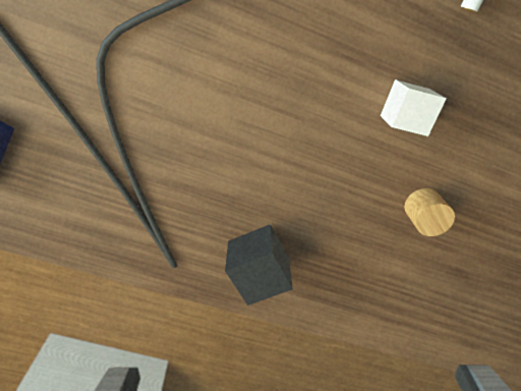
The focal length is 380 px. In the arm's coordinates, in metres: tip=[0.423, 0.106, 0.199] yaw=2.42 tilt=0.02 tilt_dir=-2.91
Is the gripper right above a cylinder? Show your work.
Cylinder: pixel (429, 212)
Going straight down, the gripper lands at: (271, 133)
Error right in the image: about 0.122 m
Error up in the image: about -0.055 m
Image right, in the arm's axes = (cos(yaw), sin(yaw)) = (cos(2.42), sin(2.42)) = (-0.751, 0.661)
Image up, in the arm's axes = (-sin(yaw), cos(yaw)) = (-0.661, -0.751)
Move = error right * image right + error up * image up = 0.122 * (-0.751, 0.661) + (-0.055) * (-0.661, -0.751) = (-0.055, 0.122) m
Target = tip + move = (0.423, 0.106) + (-0.055, 0.122) = (0.368, 0.228) m
Distance to move = sqrt((-0.055)^2 + 0.122^2) = 0.134 m
Lined up (within 0.02 m)? 0.134 >= 0.02, so no
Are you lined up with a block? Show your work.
Block: pixel (258, 265)
Going straight down, the gripper lands at: (271, 133)
Error right in the image: about -0.010 m
Error up in the image: about -0.093 m
Image right, in the arm's axes = (cos(yaw), sin(yaw)) = (cos(2.42), sin(2.42)) = (-0.751, 0.661)
Image up, in the arm's axes = (-sin(yaw), cos(yaw)) = (-0.661, -0.751)
Move = error right * image right + error up * image up = -0.010 * (-0.751, 0.661) + (-0.093) * (-0.661, -0.751) = (0.069, 0.063) m
Target = tip + move = (0.423, 0.106) + (0.069, 0.063) = (0.492, 0.169) m
Distance to move = sqrt(0.069^2 + 0.063^2) = 0.093 m
Lined up (within 0.02 m)? 0.093 >= 0.02, so no
